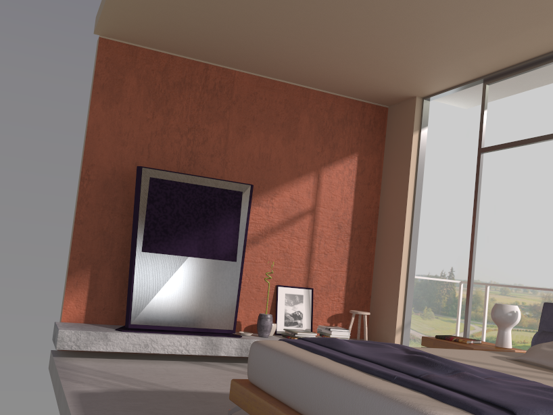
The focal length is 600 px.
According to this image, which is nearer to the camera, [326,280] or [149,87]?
[149,87]

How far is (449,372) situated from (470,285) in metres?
3.40

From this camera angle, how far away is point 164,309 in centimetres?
578

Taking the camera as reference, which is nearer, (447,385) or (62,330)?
(447,385)

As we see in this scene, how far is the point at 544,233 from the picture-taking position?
22.0 metres

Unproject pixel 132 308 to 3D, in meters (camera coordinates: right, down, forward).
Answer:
(-1.36, 0.95, 5.66)

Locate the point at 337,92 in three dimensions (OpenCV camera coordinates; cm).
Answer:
(73, -137, 717)

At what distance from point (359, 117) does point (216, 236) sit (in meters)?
2.47

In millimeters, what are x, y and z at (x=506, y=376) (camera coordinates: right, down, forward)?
(1124, 824, 2882)

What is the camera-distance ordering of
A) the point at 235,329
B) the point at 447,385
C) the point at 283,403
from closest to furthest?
the point at 447,385 < the point at 283,403 < the point at 235,329

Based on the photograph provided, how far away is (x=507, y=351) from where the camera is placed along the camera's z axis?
4513mm

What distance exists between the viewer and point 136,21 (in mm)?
5677

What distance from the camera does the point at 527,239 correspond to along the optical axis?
22.1 metres

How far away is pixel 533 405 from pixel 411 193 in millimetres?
4829

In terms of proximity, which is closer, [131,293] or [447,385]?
[447,385]

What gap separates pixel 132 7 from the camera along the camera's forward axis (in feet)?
17.7

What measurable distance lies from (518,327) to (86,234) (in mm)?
19638

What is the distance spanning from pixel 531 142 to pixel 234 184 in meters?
2.89

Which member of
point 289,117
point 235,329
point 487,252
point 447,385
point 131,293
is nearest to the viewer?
point 447,385

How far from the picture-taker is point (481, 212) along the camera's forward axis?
22.7 m

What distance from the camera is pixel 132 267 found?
18.8ft

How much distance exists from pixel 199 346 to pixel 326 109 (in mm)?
3149

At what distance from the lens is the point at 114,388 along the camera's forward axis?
441 cm
